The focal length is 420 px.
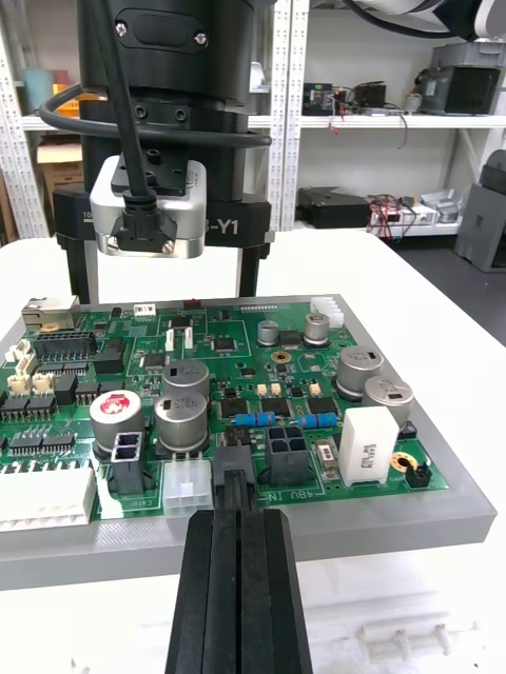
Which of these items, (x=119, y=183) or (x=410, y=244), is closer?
(x=119, y=183)

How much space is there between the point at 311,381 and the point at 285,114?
229.0 centimetres

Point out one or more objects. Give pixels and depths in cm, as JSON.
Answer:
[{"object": "white header", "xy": [188, 486], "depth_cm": 12.5}, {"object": "black socket", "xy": [285, 450], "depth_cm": 13.4}]

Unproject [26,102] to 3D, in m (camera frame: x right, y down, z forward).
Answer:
(-1.159, -1.215, 2.129)

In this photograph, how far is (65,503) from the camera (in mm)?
121

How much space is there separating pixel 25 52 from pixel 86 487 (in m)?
2.734

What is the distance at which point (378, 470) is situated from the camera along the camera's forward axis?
13.1cm

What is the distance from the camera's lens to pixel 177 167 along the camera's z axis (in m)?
0.171

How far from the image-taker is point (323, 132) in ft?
8.111

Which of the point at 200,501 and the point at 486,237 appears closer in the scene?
the point at 200,501

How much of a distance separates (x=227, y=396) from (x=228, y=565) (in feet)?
0.283

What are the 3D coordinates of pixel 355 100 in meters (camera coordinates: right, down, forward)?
(0.652, -1.447, 2.519)

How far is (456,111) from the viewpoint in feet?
7.829

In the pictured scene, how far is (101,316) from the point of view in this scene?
0.234 metres

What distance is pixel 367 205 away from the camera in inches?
96.38

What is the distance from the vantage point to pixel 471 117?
91.06 inches

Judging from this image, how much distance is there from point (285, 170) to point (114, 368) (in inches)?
89.60

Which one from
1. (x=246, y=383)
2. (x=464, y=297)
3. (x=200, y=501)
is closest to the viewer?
(x=200, y=501)
